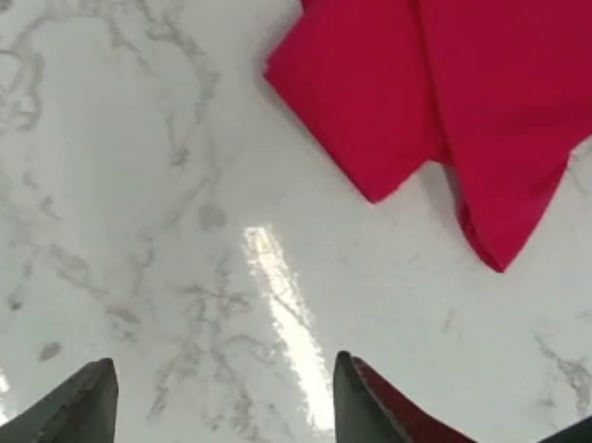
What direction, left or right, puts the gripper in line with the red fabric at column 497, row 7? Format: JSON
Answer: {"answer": "right"}
